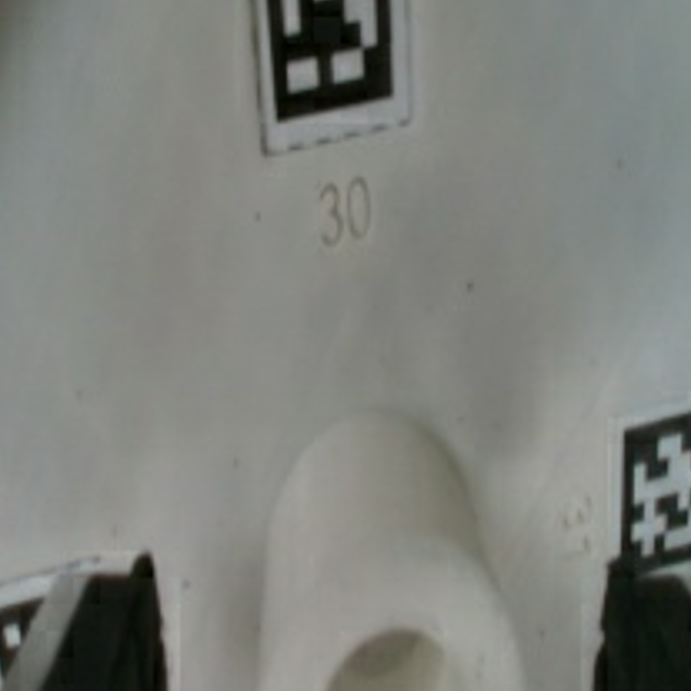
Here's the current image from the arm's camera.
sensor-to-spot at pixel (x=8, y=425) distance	0.094 m.
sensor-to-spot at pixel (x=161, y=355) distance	0.094 m.
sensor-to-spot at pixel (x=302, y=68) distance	0.088 m.
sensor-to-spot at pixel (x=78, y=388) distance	0.094 m.
